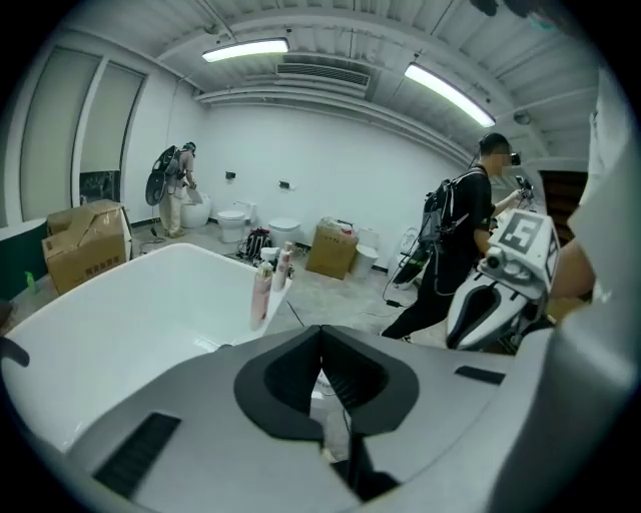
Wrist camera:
point (x=398, y=137) depth value ... 2.0 m
the pump bottle located at (x=261, y=298) depth from viewpoint ... 0.4 m
point (x=394, y=298) depth from viewpoint ... 2.0 m
